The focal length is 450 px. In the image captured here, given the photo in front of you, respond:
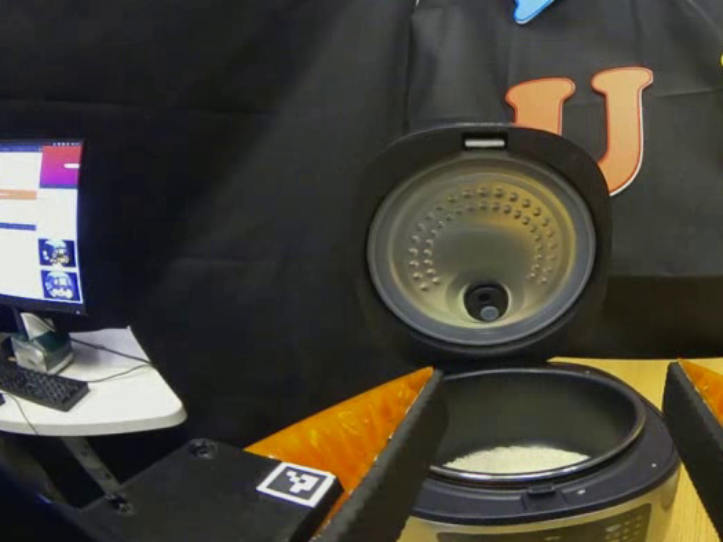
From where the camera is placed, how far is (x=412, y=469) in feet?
0.390

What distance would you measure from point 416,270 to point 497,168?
0.388ft

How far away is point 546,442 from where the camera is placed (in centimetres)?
35.2

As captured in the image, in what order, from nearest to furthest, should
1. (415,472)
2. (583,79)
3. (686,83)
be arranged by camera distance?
(415,472), (686,83), (583,79)

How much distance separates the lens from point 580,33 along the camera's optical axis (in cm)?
65.9

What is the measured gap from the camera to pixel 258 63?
0.839m

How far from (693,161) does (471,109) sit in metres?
0.495

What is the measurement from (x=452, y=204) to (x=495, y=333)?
140 millimetres

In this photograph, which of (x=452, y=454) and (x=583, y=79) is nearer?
(x=452, y=454)

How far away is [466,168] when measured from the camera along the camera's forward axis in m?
0.304

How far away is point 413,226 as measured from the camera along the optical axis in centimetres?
34.1

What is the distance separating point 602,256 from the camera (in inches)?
12.85

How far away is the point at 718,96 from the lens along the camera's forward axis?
46.8cm

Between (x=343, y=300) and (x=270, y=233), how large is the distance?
0.230 meters

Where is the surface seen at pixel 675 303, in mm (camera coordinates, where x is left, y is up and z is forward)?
(-502, -83, 587)

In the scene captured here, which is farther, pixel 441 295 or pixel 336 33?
pixel 336 33

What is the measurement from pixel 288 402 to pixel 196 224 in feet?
1.510

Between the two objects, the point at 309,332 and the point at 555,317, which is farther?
the point at 309,332

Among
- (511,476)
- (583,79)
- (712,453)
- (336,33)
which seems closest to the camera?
(712,453)

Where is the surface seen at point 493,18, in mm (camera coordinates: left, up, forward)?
(-255, 653, 817)

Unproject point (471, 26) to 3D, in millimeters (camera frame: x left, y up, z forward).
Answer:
(-213, 645, 858)

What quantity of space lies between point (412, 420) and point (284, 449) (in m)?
0.040

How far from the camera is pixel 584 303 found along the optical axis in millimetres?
350
